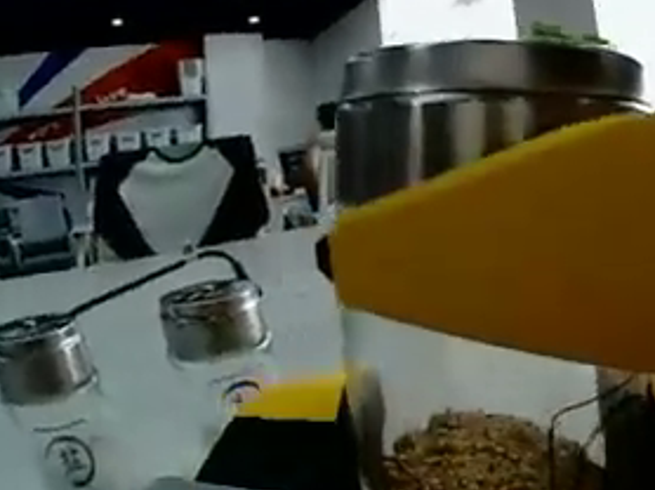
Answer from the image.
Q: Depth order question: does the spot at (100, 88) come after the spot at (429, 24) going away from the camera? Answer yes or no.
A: yes
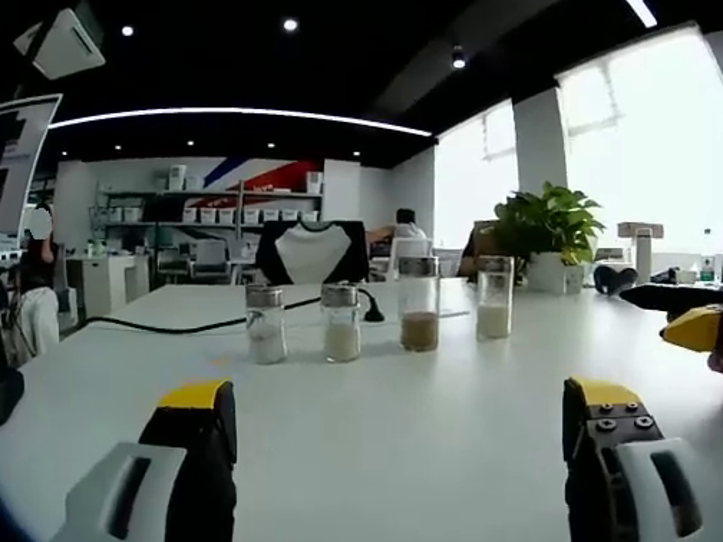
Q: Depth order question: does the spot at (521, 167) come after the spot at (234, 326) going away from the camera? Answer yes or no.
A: yes
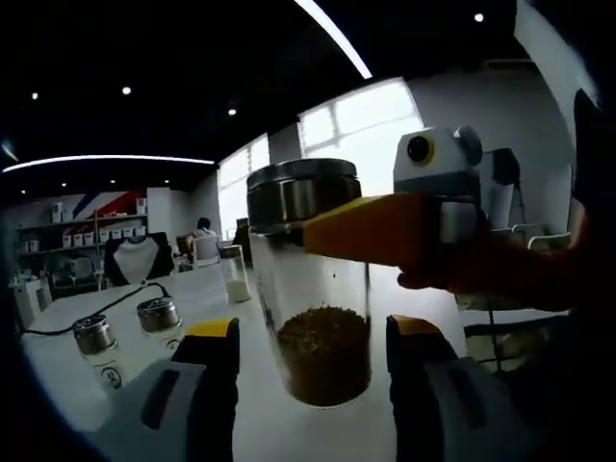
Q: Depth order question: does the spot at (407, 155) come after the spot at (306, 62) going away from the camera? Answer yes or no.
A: no
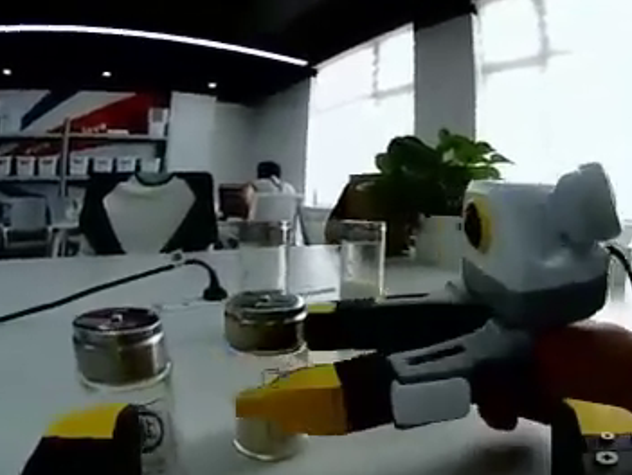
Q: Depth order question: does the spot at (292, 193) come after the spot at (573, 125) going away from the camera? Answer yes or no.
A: yes
